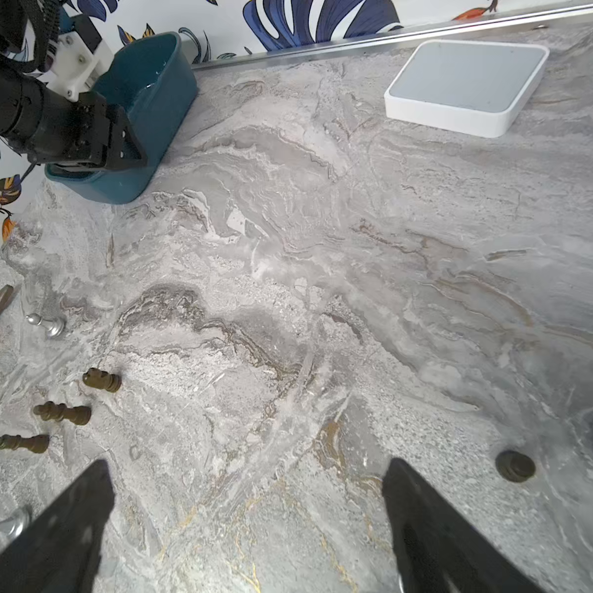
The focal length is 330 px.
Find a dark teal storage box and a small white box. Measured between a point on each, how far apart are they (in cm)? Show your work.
Dark teal storage box: at (164, 75), depth ≈ 44.3 cm
Small white box: at (464, 85), depth ≈ 28.0 cm
Gap in the image plane ≈ 31.4 cm
Depth gap = 44.3 - 28.0 = 16.3 cm
Distance = √(gap in the image plane² + depth gap²) = √(31.4² + 16.3²) = 35.4 cm
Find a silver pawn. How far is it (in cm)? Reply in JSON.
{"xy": [52, 326], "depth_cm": 42.4}
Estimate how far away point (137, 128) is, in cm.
42.7
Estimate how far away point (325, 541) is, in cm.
21.4
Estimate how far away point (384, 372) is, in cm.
23.9
